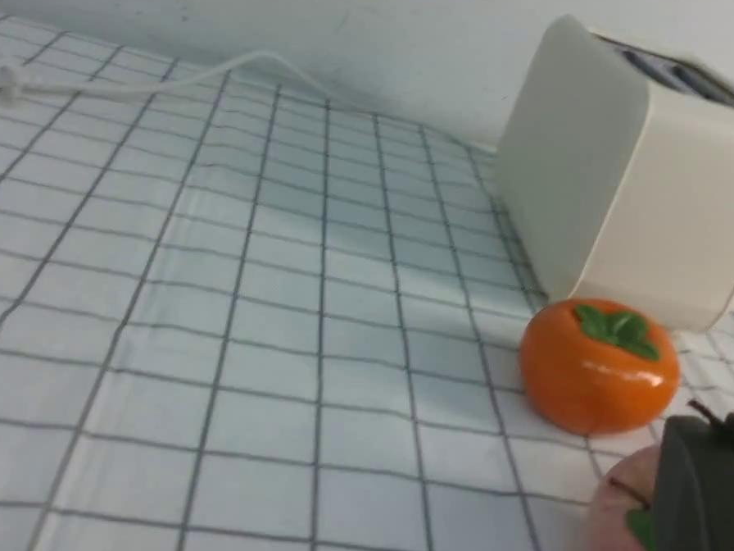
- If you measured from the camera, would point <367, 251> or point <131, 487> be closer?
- Of point <131, 487> and point <367, 251>, the one nearer the lens is point <131, 487>.
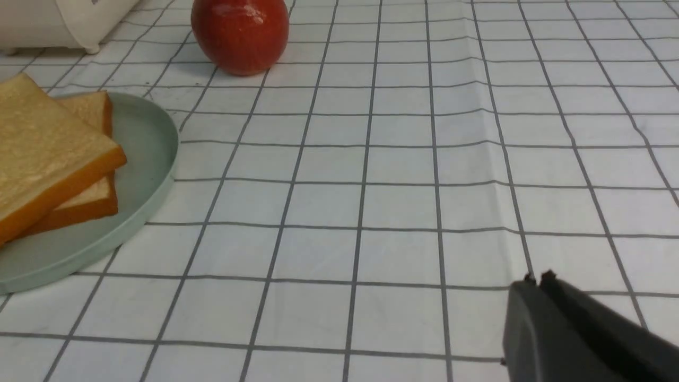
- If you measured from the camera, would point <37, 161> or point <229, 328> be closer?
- Of point <229, 328> and point <37, 161>, the one nearer the lens is point <229, 328>.
